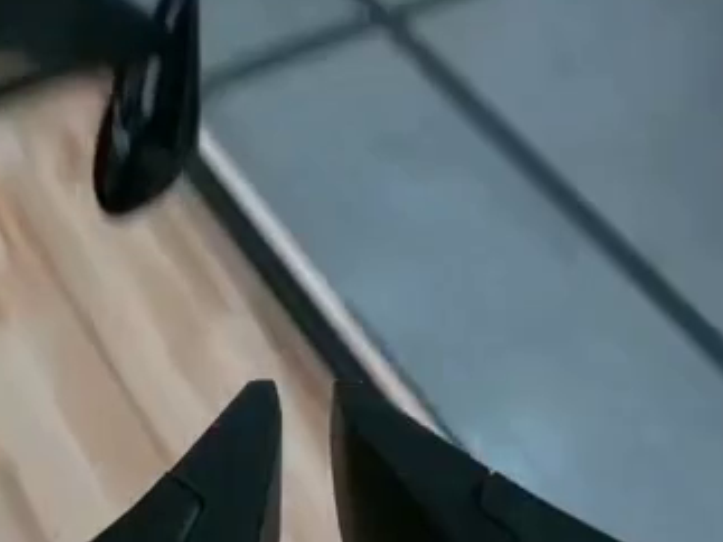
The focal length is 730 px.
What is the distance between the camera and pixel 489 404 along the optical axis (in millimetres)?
1539

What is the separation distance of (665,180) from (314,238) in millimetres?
965

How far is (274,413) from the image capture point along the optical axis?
9.3 centimetres

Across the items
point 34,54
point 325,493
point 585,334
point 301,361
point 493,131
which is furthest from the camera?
point 493,131

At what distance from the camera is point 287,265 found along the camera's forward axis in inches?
22.63

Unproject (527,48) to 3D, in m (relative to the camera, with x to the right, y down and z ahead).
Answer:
(0.465, -0.641, 2.208)

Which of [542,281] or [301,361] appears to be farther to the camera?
[542,281]

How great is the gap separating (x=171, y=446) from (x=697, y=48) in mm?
2327

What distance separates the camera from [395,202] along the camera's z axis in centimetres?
178.1

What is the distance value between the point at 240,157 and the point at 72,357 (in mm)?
1293

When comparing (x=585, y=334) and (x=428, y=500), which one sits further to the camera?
(x=585, y=334)

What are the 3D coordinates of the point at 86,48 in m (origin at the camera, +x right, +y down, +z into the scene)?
(-0.093, -0.076, 0.238)

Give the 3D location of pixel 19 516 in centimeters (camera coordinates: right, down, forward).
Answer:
(-22.2, 16.0, 44.0)

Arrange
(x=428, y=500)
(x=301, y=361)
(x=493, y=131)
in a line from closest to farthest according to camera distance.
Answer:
(x=428, y=500), (x=301, y=361), (x=493, y=131)

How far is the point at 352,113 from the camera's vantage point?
192.1cm

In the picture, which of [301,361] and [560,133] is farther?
[560,133]

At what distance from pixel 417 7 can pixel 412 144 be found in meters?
0.55

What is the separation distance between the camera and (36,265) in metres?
0.54

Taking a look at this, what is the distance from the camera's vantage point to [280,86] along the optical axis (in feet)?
6.30

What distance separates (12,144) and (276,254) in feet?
0.83

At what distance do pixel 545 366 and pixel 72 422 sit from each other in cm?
128.5

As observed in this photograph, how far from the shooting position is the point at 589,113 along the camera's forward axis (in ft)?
6.91

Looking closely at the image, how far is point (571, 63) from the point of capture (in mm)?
2209
